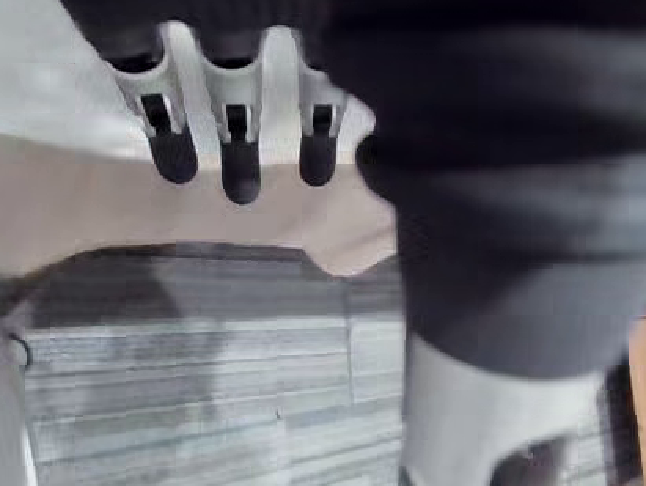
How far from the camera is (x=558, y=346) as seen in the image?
73 millimetres

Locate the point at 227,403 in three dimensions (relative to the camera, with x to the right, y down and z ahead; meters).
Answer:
(-0.124, 0.208, 0.606)

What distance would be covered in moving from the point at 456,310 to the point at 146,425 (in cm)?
55.8

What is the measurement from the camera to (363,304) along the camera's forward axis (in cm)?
75.4

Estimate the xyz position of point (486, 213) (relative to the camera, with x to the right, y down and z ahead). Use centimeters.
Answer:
(2.2, -0.4, 6.6)

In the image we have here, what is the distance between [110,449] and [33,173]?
1.372 feet

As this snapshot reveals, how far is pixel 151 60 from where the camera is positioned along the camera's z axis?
0.109m

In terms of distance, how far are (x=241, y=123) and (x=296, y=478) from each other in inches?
24.79

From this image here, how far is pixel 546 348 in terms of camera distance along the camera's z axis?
73 millimetres

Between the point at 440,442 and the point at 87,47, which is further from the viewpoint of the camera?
the point at 87,47

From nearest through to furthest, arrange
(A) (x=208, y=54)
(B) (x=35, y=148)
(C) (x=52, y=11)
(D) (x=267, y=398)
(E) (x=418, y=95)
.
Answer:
(E) (x=418, y=95), (A) (x=208, y=54), (C) (x=52, y=11), (B) (x=35, y=148), (D) (x=267, y=398)

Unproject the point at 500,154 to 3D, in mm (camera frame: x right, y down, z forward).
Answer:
(23, -11, 64)

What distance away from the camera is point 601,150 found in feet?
0.199

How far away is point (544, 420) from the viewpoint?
8.0 cm

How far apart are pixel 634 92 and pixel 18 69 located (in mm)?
179

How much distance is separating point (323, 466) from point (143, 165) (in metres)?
0.584

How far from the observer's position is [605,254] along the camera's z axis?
6.6 cm

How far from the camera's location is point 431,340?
0.081 metres

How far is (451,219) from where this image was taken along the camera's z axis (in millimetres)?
70

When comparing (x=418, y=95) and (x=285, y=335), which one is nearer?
(x=418, y=95)

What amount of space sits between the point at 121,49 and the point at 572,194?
0.089 metres

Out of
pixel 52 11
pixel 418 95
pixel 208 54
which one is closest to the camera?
pixel 418 95
